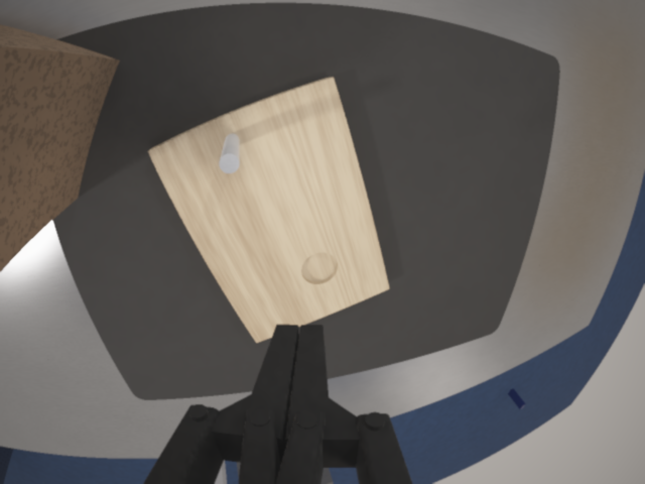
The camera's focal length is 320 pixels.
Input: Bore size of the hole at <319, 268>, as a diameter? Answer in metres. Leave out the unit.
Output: 0.03
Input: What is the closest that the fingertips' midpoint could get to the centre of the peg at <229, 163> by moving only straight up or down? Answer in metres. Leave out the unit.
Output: 0.05
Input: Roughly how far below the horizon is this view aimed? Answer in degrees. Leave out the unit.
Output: 59
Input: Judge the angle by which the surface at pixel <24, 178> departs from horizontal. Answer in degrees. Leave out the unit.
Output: 90
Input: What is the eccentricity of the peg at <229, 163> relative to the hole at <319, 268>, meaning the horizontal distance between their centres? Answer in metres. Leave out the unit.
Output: 0.12
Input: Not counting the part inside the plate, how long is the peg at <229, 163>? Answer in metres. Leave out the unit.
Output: 0.07
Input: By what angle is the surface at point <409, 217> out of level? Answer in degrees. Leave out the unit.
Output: 0
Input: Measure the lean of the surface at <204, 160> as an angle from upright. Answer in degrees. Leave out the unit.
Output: 90
